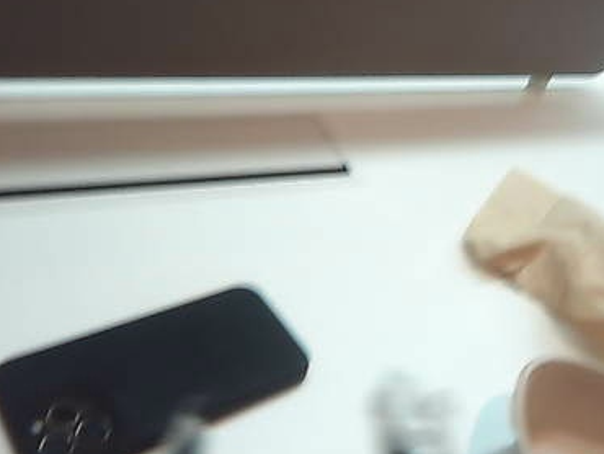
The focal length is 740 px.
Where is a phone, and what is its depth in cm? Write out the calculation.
Location: (93, 399)
Opposite edges: (7, 433), (285, 328)
Apparent size = √((285 - 7)² + (433 - 328)²) = 297 px
True size ≈ 16.1 cm
Depth = focal length · true size / apparent size = 740 · 16.1 / 297 = 40.1 cm
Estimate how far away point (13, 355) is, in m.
0.419
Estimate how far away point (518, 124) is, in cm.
80.3
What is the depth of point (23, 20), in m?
0.573
